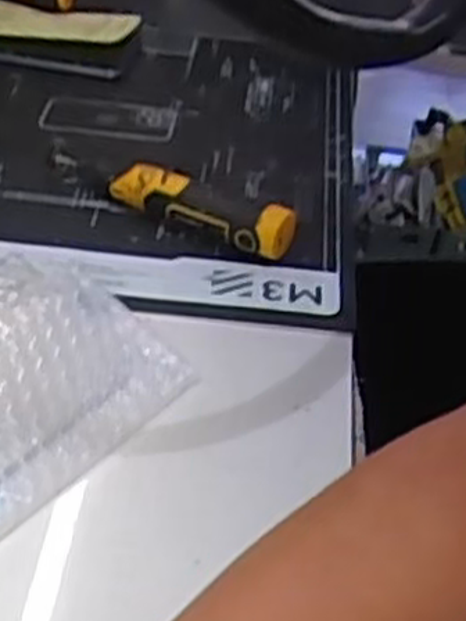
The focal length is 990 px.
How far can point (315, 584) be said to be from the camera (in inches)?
12.63

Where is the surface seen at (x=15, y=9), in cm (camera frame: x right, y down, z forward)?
(-17.2, -23.7, 83.8)

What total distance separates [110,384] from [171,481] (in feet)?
0.19

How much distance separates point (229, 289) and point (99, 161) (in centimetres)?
14.3

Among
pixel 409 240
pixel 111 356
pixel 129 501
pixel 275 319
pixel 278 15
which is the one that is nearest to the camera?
pixel 278 15

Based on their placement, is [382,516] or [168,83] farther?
[168,83]

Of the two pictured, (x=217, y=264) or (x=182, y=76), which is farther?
(x=182, y=76)

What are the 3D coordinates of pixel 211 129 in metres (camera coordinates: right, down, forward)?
(-0.015, -0.128, 0.737)

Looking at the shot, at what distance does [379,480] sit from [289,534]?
4.3cm

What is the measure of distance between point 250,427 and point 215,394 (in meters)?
0.03

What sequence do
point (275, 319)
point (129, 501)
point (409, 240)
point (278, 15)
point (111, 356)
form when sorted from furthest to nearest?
point (409, 240) > point (275, 319) > point (111, 356) > point (129, 501) > point (278, 15)

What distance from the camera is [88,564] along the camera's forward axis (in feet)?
1.35

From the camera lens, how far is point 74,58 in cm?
78.3

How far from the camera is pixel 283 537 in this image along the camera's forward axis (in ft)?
1.14

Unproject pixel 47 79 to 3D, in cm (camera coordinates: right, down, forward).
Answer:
(-13.7, -16.9, 77.5)

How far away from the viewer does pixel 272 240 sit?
0.58 m

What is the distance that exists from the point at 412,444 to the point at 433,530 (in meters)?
0.05

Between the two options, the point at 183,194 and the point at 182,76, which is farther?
the point at 182,76

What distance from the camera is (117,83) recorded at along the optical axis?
77.8 centimetres

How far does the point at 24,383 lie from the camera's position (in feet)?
1.50

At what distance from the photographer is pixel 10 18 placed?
2.689ft

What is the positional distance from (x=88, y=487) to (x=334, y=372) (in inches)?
5.78

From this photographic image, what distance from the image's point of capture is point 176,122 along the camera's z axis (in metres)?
0.73
